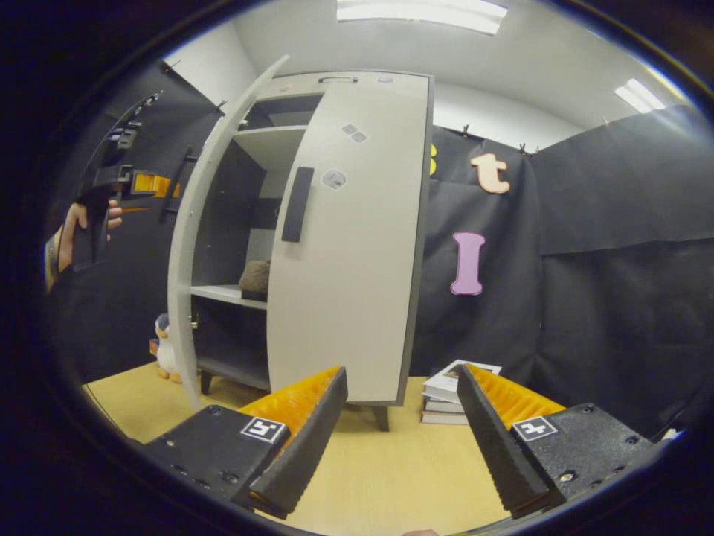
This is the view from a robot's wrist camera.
the depth at the point at (297,252)? [mm] Tell me briefly.
Close to 401 mm.
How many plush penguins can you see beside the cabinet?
One
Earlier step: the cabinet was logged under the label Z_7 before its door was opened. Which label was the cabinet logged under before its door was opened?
Z_7
Is the point at (400,164) at less than 170 mm from the camera?
No
Depth reading at the square coded marker at (262,429)? [mm] Answer in a sentence.
That's 67 mm.
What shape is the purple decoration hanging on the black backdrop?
It is shaped like a capital letter I.
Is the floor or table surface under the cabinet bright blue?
No, it's light wood-coloured.
